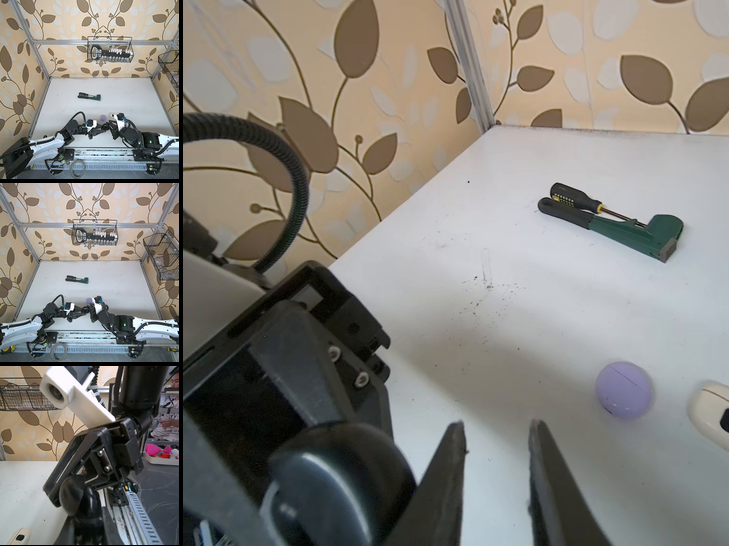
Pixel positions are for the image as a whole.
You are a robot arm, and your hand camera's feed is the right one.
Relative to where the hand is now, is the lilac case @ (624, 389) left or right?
right
